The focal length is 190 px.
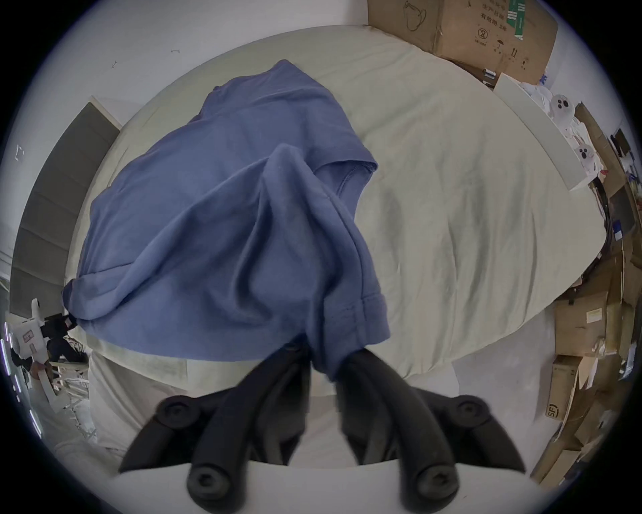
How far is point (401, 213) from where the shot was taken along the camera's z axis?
0.14 m

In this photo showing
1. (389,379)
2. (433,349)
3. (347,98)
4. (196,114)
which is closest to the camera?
(389,379)

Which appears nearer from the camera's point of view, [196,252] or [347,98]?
[196,252]

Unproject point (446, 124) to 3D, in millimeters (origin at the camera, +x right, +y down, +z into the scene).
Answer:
(156, -165, 163)

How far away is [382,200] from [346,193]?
0.03m

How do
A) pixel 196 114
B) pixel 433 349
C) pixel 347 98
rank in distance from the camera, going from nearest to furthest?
pixel 433 349 < pixel 347 98 < pixel 196 114

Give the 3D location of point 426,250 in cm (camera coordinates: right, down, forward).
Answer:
(8.1, -0.5, 13.2)

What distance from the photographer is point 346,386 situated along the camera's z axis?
0.247 ft

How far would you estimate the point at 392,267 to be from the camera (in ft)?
0.43

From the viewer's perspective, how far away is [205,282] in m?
0.14

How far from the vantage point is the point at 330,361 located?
8.6 cm

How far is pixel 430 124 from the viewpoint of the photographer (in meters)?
0.16

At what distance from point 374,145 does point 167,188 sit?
236mm

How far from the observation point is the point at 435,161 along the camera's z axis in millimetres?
151

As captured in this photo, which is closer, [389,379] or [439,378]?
[389,379]

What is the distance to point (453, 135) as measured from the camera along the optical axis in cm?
15.8

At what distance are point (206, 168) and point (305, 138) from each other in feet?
0.36

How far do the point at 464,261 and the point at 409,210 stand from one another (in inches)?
2.47

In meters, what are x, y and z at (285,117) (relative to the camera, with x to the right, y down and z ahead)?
(-0.040, -0.155, 0.173)

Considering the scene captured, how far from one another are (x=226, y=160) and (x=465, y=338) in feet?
0.89

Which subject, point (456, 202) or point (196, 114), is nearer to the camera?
point (456, 202)

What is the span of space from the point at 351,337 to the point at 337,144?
153mm

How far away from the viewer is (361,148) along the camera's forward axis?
0.15 meters
